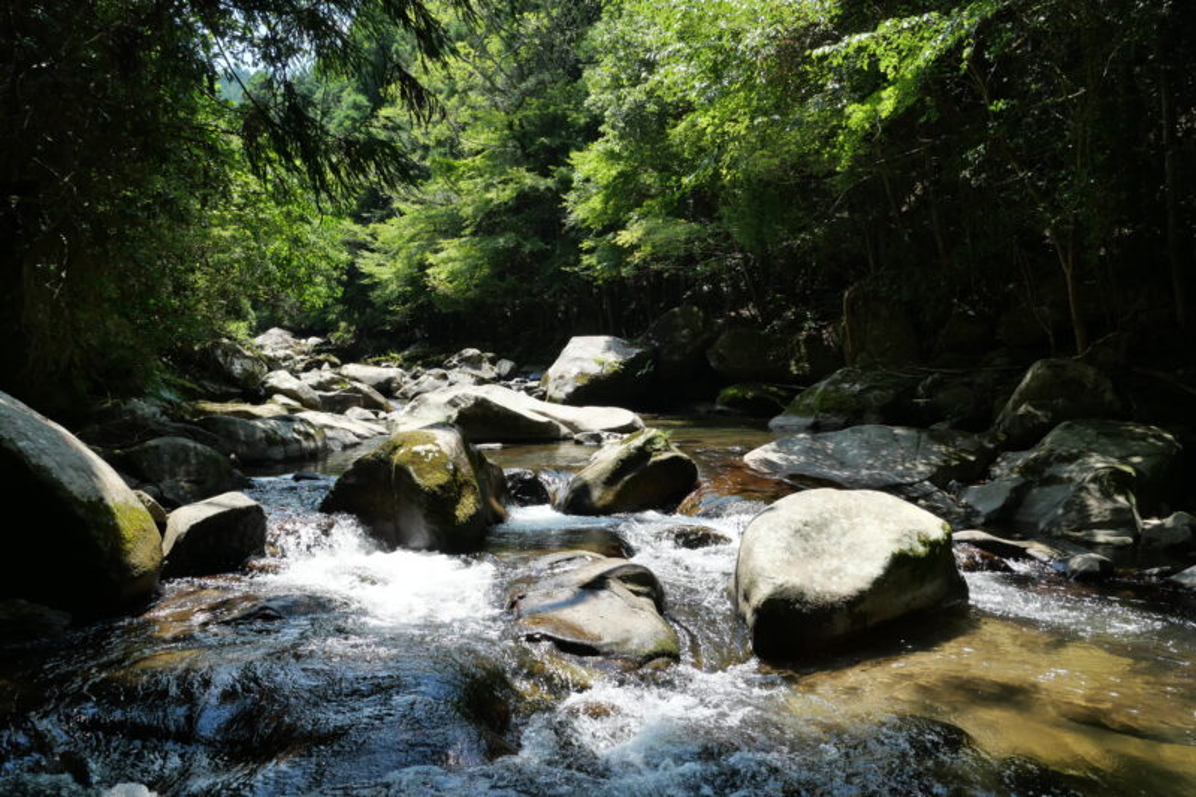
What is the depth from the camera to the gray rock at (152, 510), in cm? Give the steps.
Edge pixels: (136, 489), (163, 529)
Real size parallel to the image plane ≈ 38.7 cm
Size in pixels = √((163 - 136)² + (529 - 489)²) = 48 px
Focal length ≈ 670 px
Depth = focal length × real size / size in pixels = 670 × 38.7 / 48 = 540.2 cm
